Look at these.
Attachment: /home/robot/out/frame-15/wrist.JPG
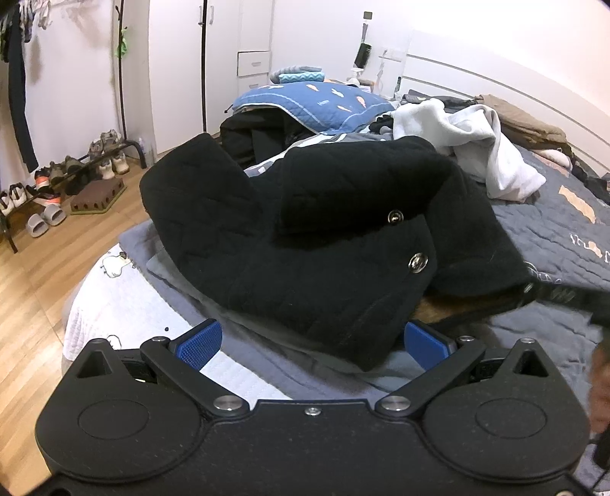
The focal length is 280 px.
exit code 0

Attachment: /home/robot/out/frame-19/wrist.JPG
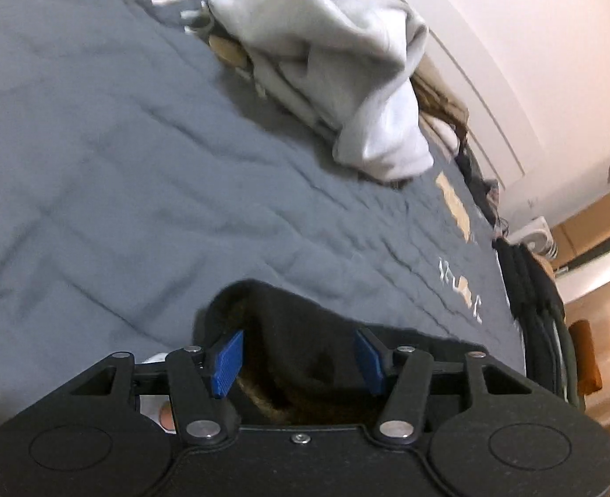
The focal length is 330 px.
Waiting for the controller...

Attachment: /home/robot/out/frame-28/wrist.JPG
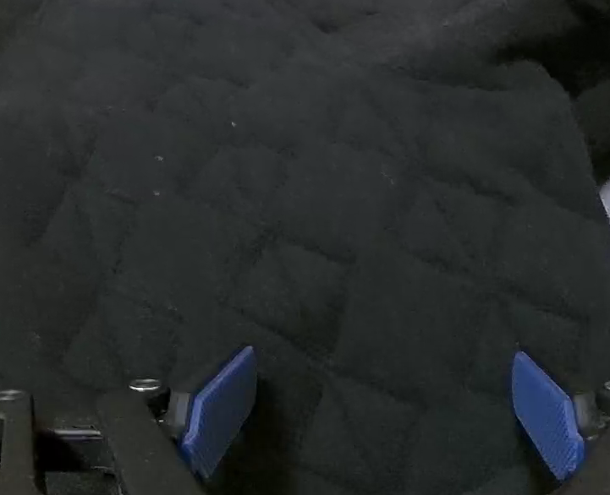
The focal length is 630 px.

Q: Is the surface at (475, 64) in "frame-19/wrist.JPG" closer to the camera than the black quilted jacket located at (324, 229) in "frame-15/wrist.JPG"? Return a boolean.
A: false
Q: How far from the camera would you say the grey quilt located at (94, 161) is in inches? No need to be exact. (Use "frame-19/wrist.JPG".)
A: 7 inches
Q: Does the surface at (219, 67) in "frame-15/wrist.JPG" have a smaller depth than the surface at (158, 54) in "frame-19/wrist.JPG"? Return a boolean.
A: false
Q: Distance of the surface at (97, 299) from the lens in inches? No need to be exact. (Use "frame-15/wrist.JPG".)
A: 10 inches
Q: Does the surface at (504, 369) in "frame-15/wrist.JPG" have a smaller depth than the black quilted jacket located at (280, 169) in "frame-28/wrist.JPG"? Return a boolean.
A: true
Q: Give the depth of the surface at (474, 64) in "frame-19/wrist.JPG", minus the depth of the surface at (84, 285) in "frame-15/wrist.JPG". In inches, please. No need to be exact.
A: 40 inches
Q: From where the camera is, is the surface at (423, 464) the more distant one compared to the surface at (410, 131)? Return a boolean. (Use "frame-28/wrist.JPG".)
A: false
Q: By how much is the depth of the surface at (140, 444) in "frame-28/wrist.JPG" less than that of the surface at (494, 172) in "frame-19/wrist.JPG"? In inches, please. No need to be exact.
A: 61 inches
